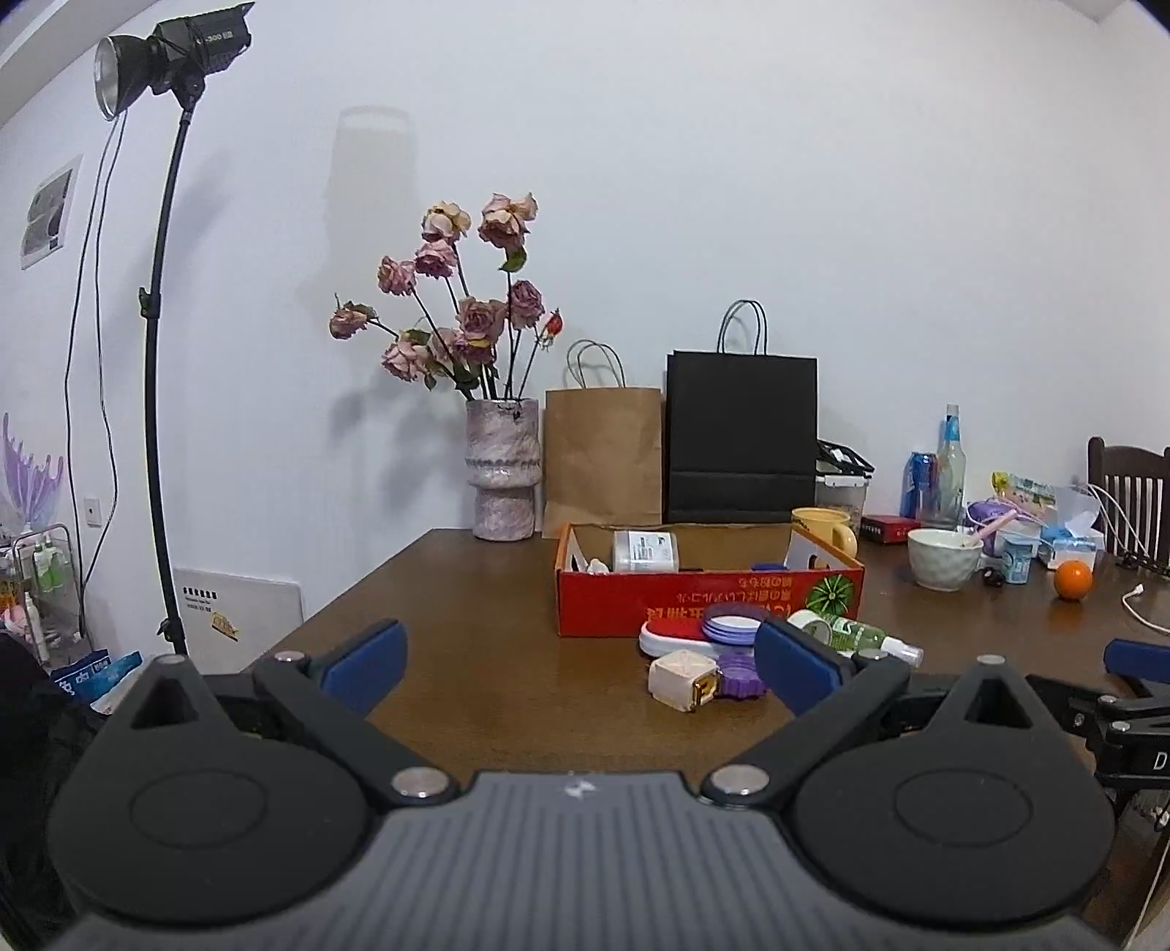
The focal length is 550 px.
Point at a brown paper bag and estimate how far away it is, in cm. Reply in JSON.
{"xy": [603, 434], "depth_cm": 94.9}
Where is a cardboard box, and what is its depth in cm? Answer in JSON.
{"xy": [716, 556], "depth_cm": 76.1}
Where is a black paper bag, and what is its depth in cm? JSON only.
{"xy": [741, 414], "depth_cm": 87.8}
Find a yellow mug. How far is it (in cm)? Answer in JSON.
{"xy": [831, 523], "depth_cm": 75.6}
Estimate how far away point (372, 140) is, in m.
0.947
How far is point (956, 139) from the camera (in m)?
0.843
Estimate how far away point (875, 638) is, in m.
0.455
